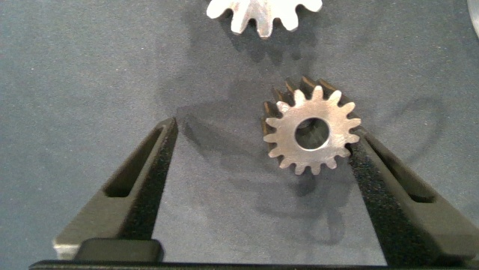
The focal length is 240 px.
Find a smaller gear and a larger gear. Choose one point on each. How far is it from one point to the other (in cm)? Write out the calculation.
Smaller gear: pixel (293, 141), depth ≈ 10.4 cm
Larger gear: pixel (262, 10), depth ≈ 8.4 cm
Offset across the image ≈ 4.8 cm
Depth offset = 10.4 - 8.4 = 2.0 cm
Straight-line distance = sqrt(offset across the image^2 + depth offset^2) = sqrt(4.8^2 + 2.0^2) = 5.2 cm
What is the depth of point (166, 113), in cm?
13.0
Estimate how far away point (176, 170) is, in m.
0.14
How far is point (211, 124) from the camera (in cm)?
13.2
